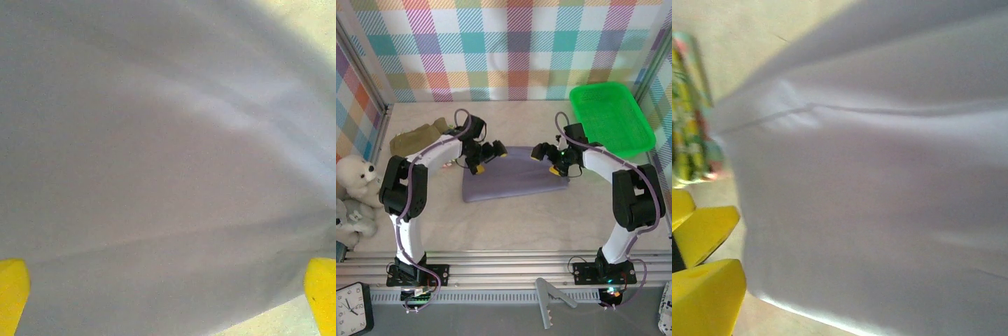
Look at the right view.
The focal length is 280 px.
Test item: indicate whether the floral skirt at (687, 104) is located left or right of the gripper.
left
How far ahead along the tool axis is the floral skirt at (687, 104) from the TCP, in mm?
274 mm
